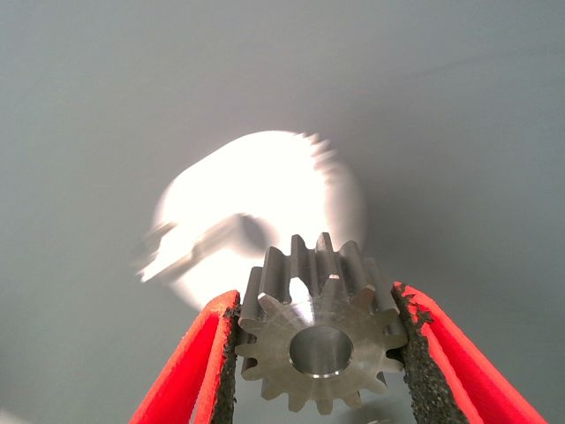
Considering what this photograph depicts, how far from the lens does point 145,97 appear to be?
227 millimetres

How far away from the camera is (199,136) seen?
0.231 meters

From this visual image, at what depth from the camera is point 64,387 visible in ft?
0.875

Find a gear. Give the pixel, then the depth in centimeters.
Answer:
(320, 341), 8.5 centimeters

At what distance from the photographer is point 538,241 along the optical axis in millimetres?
248

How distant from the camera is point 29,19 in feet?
0.722

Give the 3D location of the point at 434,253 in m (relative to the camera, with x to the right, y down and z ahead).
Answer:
(0.109, 0.035, 0.251)

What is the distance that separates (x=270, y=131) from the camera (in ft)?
0.756

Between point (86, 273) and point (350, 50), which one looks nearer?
point (350, 50)

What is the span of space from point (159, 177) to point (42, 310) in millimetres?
141

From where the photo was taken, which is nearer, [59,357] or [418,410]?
[418,410]

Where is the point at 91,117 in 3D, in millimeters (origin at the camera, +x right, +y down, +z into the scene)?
(-134, -61, 229)

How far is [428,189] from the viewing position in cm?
24.3

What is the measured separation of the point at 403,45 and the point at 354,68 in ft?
0.118

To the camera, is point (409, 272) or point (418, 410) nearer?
point (418, 410)

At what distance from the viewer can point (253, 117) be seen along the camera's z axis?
9.02 inches

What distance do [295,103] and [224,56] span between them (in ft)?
0.184

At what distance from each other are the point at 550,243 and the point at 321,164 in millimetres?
180

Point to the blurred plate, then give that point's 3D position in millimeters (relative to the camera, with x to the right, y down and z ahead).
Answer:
[260,216], at (-19, 7, 237)
